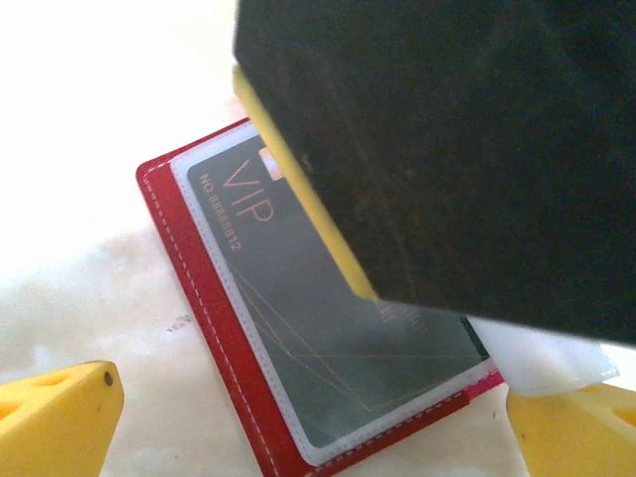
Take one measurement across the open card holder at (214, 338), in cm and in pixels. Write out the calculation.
Real size ≈ 10.3 cm
Edge pixels: (250, 124), (391, 445)
Apparent size = √((391 − 250)² + (445 − 124)²) = 351 px
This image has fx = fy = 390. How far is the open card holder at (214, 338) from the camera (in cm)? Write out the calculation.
Depth = focal length × real size ÷ apparent size = 390 × 10.3 ÷ 351 = 11.4 cm
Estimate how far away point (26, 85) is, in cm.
13.3
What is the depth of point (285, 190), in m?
0.120
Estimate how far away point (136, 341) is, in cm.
11.6
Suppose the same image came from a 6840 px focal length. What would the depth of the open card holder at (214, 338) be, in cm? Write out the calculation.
Depth = focal length × real size ÷ apparent size = 6840 × 10.3 ÷ 351 = 200.7 cm
